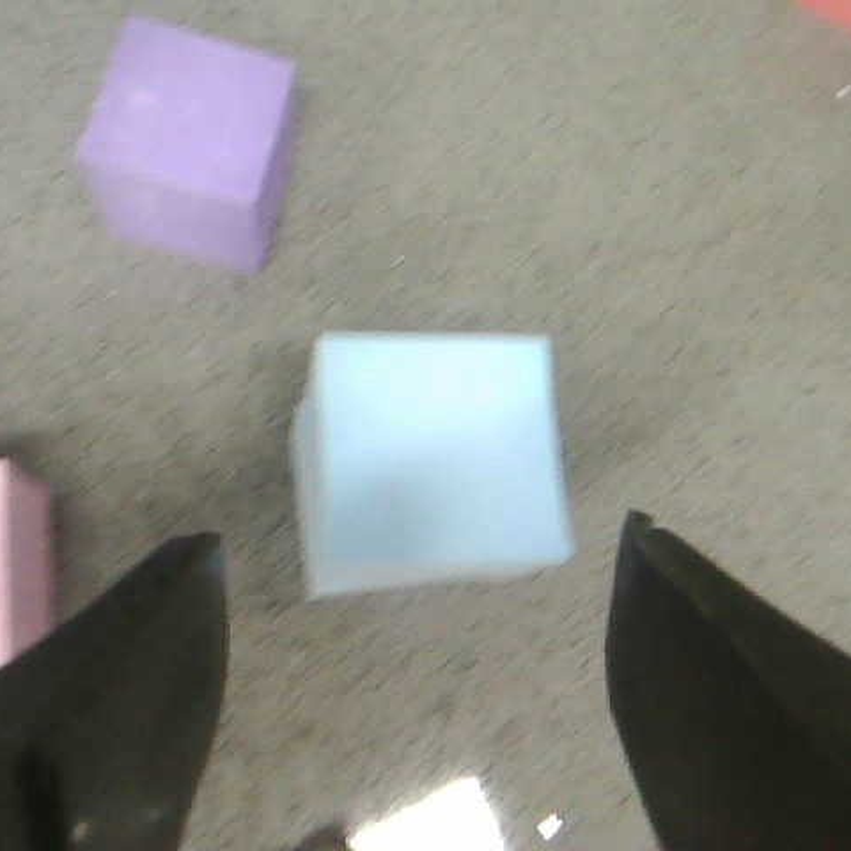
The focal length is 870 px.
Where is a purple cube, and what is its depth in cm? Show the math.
Pixel: (183, 158)
Endpoints: (159, 246), (219, 41)
Apparent size = √((219 - 159)² + (246 - 41)²) = 214 px
Physical size ≈ 7.8 cm
Distance from the camera = focal length × physical size / apparent size = 870 × 7.8 / 214 = 31.7 cm
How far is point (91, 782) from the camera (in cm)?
7.7
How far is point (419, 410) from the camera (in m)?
0.217
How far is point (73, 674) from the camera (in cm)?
7.7
